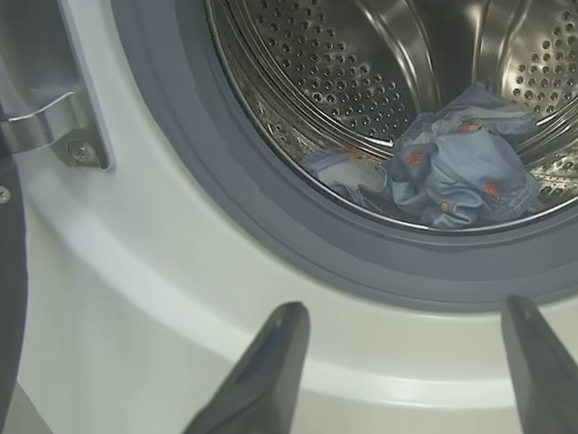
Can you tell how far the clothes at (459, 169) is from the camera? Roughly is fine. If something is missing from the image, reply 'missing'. The camera is 309 millimeters from the clothes at (459, 169).
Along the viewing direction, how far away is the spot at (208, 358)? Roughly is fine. Its depth is about 329 millimeters.
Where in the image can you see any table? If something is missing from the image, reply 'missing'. missing
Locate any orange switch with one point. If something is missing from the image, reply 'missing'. missing
